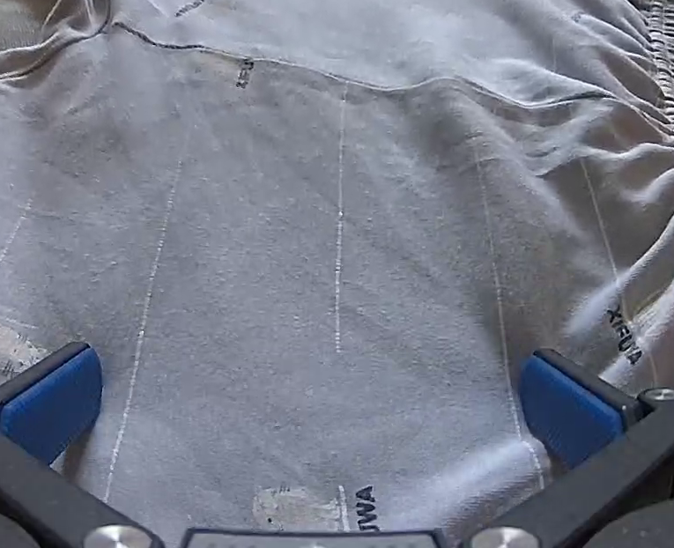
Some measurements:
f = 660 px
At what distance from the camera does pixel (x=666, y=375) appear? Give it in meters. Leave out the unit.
0.145
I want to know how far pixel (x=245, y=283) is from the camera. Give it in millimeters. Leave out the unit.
167
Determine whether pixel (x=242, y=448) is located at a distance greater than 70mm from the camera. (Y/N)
Y
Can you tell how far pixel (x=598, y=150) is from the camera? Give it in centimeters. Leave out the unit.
18.8
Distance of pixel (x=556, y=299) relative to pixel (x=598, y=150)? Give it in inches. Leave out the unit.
2.2
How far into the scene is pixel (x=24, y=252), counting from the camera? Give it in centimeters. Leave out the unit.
16.8
